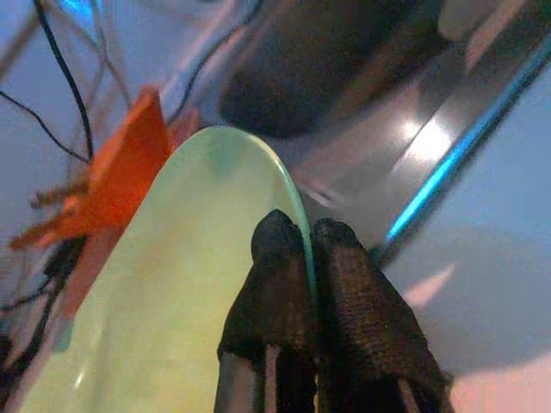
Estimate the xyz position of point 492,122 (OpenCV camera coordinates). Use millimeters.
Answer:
(67, -26, 108)

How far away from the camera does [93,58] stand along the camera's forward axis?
17.40 inches

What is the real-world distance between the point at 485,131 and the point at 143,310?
190 millimetres

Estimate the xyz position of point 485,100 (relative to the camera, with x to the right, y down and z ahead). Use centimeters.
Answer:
(6.7, -3.4, 11.1)

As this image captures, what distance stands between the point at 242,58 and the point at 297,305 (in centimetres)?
42.7

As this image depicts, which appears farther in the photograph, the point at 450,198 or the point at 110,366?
the point at 110,366

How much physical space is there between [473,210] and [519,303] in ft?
0.092

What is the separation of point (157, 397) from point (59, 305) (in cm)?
31.0

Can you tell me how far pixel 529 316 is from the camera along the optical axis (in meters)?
0.078

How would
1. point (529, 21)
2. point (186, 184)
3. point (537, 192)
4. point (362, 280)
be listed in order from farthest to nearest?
1. point (186, 184)
2. point (529, 21)
3. point (537, 192)
4. point (362, 280)

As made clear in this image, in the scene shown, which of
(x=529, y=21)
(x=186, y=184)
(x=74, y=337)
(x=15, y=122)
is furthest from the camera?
(x=15, y=122)

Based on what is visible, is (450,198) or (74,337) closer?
(450,198)

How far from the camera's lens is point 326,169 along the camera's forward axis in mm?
156

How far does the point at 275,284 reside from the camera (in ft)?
0.221

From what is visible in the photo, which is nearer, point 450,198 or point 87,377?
point 450,198

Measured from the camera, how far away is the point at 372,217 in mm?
117

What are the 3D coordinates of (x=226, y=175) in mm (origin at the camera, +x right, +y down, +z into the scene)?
(-23, -14, 156)

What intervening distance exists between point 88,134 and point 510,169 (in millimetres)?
461

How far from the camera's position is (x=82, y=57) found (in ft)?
1.429

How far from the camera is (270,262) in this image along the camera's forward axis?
0.073 metres

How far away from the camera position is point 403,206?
0.366 ft

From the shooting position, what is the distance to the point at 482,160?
103 mm
